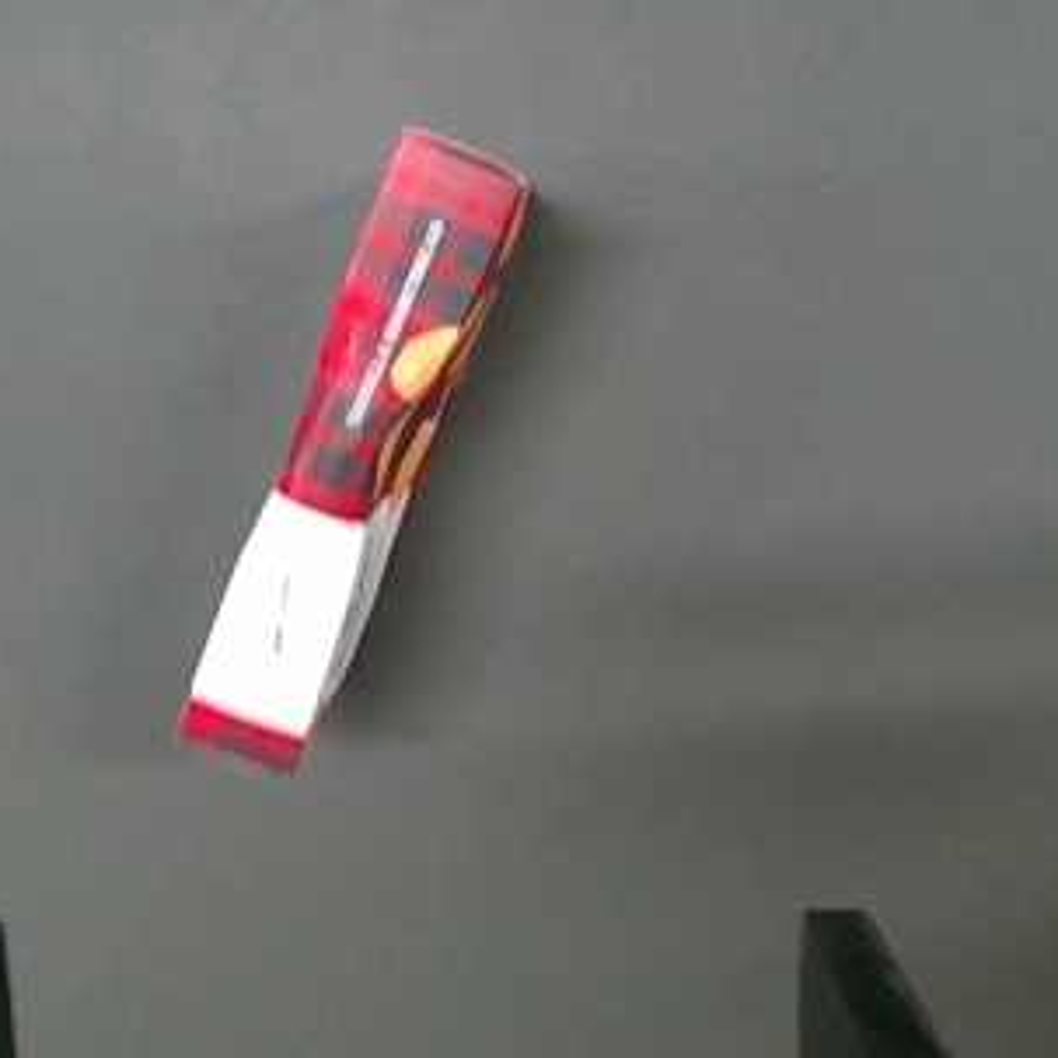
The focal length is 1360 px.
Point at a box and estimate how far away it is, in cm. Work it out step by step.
Pixel: (354, 448)
Edge pixels: (240, 752), (470, 156)
Span in the image = sqrt((470 - 240)^2 + (752 - 156)^2) = 639 px
Physical span: about 19.8 cm
Depth = focal length * physical span / span in the image = 1360 * 19.8 / 639 = 42.1 cm
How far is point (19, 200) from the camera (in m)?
0.51
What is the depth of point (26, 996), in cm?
56.8
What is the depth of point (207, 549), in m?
0.53
